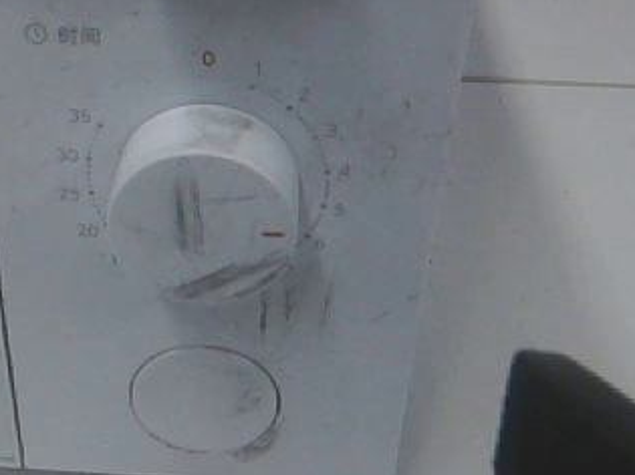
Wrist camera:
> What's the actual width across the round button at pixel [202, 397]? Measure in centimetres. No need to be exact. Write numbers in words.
four centimetres
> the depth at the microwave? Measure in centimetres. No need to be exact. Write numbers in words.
nineteen centimetres
